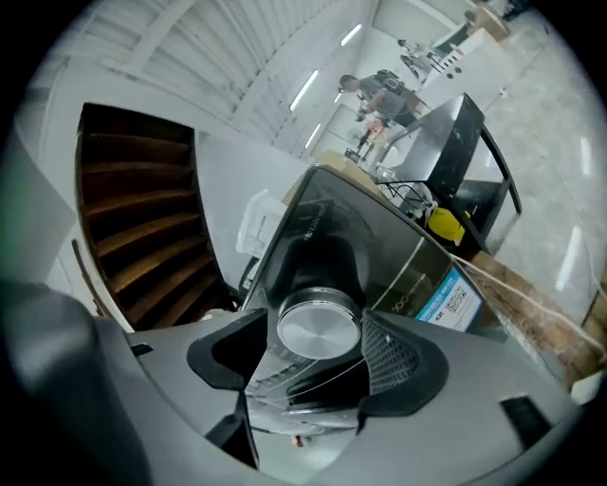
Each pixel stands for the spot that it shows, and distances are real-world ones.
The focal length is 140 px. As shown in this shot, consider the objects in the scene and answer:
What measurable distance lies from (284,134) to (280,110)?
82.4 cm

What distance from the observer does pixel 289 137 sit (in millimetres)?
3705

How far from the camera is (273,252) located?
9.7 cm

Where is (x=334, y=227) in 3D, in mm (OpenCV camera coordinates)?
(16, -9, 91)

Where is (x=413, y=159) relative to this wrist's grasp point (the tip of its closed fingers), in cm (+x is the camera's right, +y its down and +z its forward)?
(46.8, -41.5, 39.6)

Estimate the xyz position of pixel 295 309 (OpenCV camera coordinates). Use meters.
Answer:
(-0.009, 0.043, 0.085)

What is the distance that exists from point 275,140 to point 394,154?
11.262 feet

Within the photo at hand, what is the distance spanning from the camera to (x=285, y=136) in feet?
11.336

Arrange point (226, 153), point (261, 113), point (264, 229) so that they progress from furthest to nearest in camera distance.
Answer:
point (261, 113) > point (226, 153) > point (264, 229)

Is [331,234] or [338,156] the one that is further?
[338,156]

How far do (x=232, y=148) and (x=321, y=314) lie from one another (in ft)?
6.167

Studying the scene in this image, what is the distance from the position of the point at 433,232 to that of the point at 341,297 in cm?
98.3

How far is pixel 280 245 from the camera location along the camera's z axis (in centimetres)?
9.5

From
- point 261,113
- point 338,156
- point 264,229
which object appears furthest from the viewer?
point 261,113

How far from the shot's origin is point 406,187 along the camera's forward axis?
3.841ft

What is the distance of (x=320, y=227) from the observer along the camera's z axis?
0.091 meters

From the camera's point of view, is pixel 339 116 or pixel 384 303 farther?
pixel 339 116

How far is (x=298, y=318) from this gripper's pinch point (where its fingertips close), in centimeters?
2.0

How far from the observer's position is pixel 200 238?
1414 mm

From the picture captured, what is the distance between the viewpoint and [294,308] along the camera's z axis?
0.280 feet

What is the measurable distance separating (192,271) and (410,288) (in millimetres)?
1769

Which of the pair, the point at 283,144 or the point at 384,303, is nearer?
the point at 384,303

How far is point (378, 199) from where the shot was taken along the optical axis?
8.7 cm

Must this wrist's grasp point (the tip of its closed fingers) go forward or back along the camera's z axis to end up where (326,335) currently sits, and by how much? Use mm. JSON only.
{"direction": "back", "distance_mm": 19}

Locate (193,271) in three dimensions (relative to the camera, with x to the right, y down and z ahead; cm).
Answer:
(-123.2, 32.5, 125.7)

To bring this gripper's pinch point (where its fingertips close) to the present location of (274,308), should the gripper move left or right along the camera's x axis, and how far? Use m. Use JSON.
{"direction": "left", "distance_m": 0.023}

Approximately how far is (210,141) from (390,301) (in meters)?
2.072
